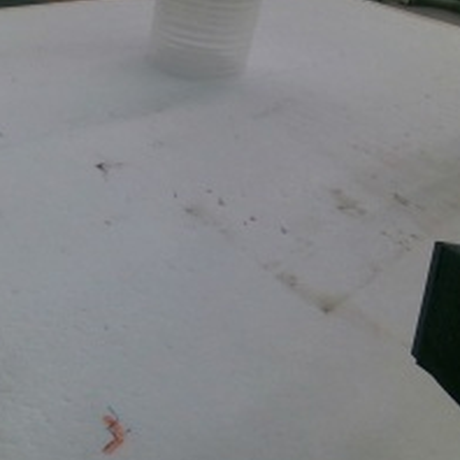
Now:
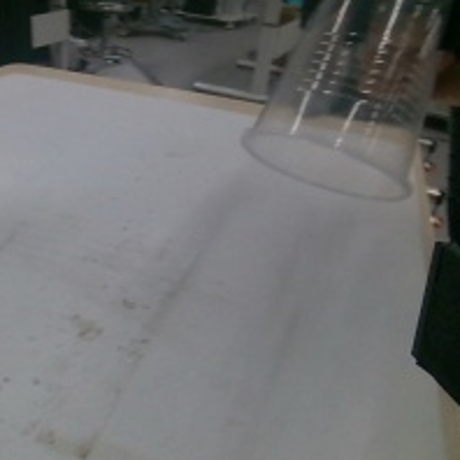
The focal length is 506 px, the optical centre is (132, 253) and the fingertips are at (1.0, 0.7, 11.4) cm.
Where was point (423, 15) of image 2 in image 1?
out of view
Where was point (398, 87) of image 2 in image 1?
out of view
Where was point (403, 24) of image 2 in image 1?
out of view
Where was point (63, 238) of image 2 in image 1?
[334, 124]
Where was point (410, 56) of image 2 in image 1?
out of view
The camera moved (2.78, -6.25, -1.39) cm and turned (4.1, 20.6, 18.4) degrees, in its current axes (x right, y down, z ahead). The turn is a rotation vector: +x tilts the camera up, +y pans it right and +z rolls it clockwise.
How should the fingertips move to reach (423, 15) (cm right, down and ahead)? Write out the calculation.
In image 1: out of view, so can't triangulate
Estimated depth ≈ 18.4 cm
Right of the camera ≈ 10.7 cm
Down from the camera ≈ -8.8 cm
Offset = (right, down, depth) − fingertips = (10.7, -8.8, 18.4) − (1.0, 0.7, 11.4) = (9.7, -9.5, 7.0) cm
Between the fingers? no
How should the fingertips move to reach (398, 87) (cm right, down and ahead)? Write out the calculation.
In image 1: out of view, so can't triangulate
Estimated depth ≈ 18.0 cm
Right of the camera = (x − centre x) × depth / focal length = (398 − 132) × 18.0 / 506 = 9.5 cm
Down from the camera = (y − centre y) × depth / focal length = (87 − 253) × 18.0 / 506 = -5.9 cm
Offset = (right, down, depth) − fingertips = (9.5, -5.9, 18.0) − (1.0, 0.7, 11.4) = (8.5, -6.6, 6.6) cm
Between the fingers? no
